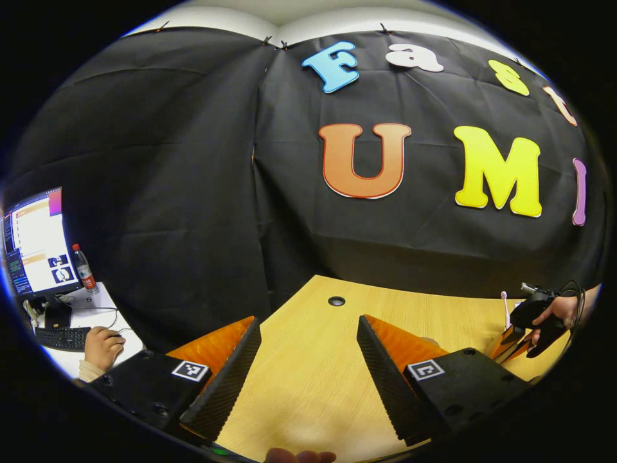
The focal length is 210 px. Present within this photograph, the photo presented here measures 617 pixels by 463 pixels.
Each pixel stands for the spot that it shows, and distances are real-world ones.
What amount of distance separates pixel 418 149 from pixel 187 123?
73.2 cm

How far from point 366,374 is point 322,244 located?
503 mm

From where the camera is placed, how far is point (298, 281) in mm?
829

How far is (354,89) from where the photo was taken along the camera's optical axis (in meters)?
0.55

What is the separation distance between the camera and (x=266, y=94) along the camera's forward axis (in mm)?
633

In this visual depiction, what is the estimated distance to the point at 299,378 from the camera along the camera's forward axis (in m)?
0.29

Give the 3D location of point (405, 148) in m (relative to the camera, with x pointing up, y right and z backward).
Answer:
(0.288, 0.292, -0.530)

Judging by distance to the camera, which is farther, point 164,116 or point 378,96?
point 378,96

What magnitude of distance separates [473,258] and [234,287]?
2.804ft

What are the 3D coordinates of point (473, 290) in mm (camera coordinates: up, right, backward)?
(-227, 570, -510)

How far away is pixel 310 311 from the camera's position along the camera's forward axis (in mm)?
519

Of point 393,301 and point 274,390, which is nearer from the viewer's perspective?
point 274,390

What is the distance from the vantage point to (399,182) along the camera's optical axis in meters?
0.56

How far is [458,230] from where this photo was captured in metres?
0.51

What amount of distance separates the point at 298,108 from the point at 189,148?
41.4 cm

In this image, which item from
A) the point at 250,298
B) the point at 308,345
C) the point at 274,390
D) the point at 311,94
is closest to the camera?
the point at 274,390

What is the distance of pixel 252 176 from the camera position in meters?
0.72

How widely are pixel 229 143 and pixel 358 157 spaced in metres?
0.44

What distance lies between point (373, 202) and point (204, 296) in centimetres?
69.1

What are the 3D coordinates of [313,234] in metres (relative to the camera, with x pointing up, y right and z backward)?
(-0.011, 0.019, -0.717)

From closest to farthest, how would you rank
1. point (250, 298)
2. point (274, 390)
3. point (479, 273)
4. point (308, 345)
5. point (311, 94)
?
point (274, 390) < point (308, 345) < point (479, 273) < point (311, 94) < point (250, 298)

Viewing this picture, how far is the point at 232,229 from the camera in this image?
2.273ft
